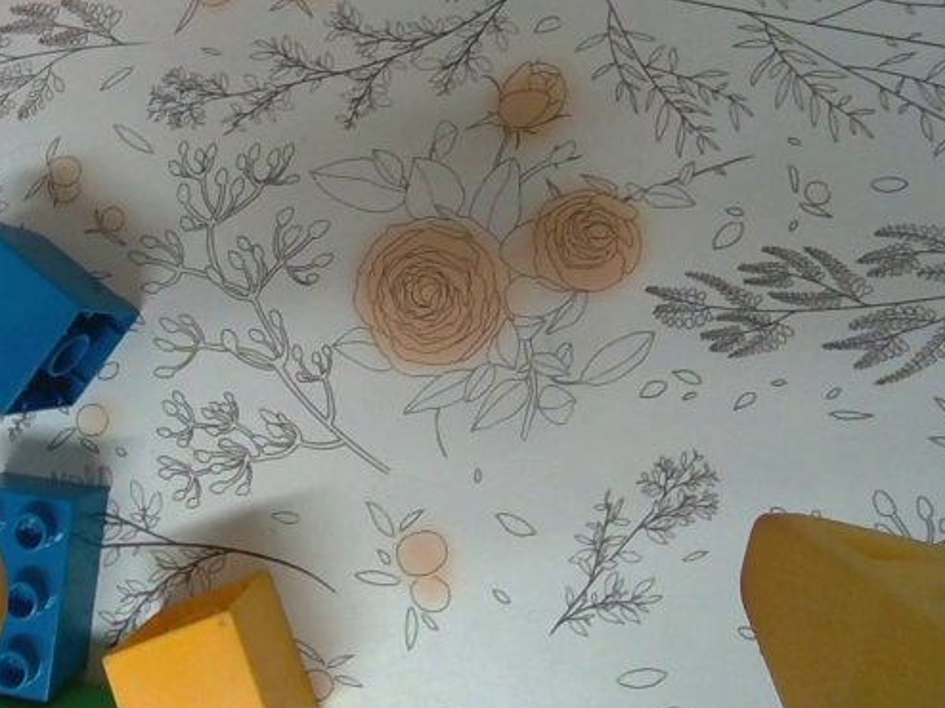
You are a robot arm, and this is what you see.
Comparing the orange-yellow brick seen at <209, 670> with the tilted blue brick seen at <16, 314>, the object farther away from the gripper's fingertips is the tilted blue brick.
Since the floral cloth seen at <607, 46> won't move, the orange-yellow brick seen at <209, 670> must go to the right in the image to meet it.
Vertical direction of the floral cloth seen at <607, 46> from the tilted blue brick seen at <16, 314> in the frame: up
